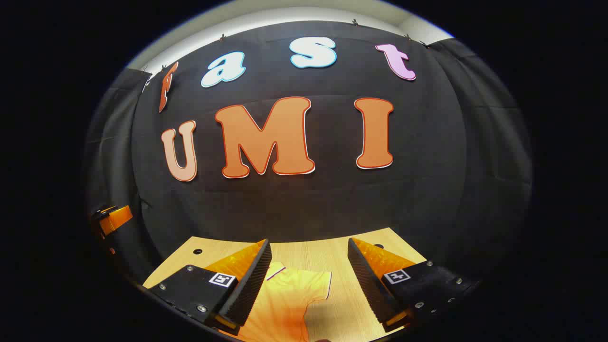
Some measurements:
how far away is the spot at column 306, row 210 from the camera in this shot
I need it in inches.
23.6 in
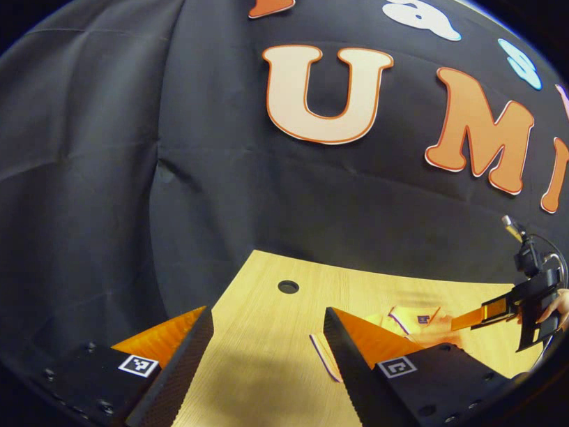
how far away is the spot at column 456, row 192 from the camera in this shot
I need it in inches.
19.3 in
